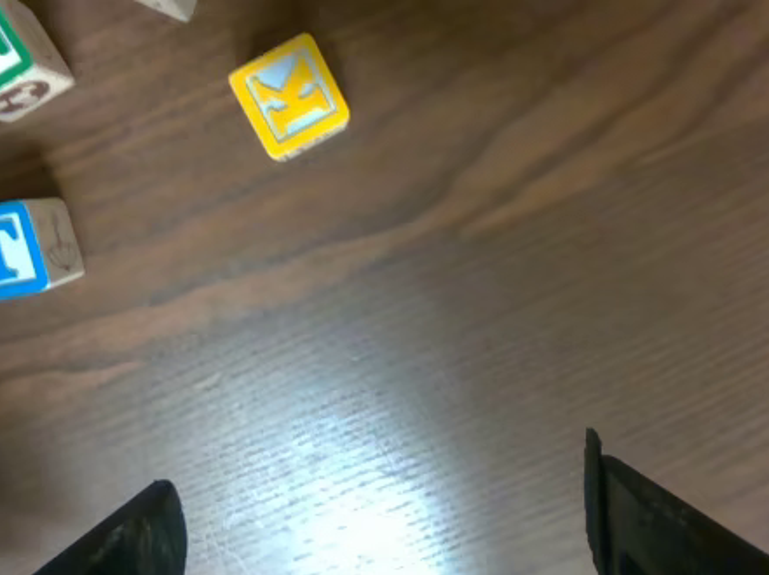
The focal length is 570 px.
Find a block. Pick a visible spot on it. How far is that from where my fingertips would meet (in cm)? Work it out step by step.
Where the fingertips would meet: at (368, 518), depth ≈ 9.5 cm
Block: at (283, 86), depth ≈ 18.3 cm
Ahead = object depth - fingertip depth = 18.3 - 9.5 = 8.8 cm
Right of the fingertips ≈ -2.8 cm
Down from the fingertips ≈ -10.8 cm
Total distance = √(ahead² + right² + down²) = √(8.8² + (-2.8)² + (-10.8)²) = 14.2 cm
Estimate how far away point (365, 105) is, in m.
0.216
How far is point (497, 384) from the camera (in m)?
0.245
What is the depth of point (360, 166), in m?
0.221
